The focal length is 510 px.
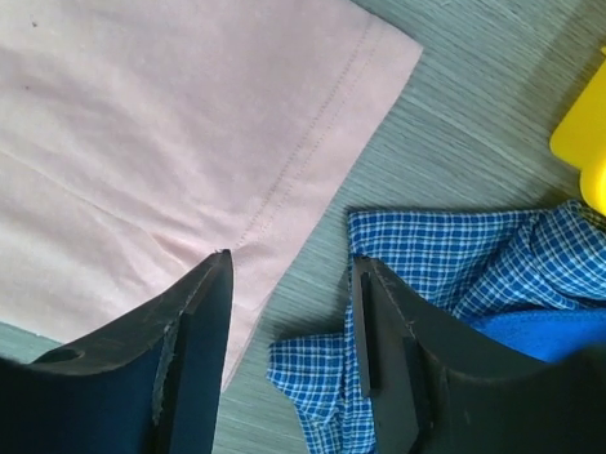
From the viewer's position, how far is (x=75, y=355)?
2.84 inches

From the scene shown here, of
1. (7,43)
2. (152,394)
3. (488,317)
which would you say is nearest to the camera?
(152,394)

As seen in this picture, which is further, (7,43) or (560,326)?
(560,326)

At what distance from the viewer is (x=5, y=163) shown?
223 millimetres

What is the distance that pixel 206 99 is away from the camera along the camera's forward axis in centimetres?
22.2

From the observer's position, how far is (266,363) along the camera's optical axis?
0.285 meters

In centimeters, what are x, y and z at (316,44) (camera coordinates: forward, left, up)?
(21.6, -0.6, 7.9)

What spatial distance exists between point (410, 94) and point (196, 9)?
10.3 centimetres

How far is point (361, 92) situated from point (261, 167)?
5.7 cm

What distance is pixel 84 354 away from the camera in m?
0.073

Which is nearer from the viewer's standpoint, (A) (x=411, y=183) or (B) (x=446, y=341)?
(B) (x=446, y=341)

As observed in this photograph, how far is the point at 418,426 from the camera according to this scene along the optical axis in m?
0.074

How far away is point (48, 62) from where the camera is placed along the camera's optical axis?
208 mm

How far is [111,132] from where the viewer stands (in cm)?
22.3

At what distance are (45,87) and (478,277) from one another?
0.220 metres

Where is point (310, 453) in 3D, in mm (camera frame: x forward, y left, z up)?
(309, -4, -136)

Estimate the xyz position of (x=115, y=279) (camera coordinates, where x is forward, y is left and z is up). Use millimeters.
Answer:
(252, 93, -26)

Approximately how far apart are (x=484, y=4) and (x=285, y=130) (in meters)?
0.106

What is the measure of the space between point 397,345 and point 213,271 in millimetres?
53

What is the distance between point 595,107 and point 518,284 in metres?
0.088

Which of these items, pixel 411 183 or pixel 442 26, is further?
pixel 411 183

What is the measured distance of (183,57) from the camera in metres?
0.215

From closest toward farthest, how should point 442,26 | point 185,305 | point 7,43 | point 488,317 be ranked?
point 185,305 < point 7,43 < point 442,26 < point 488,317
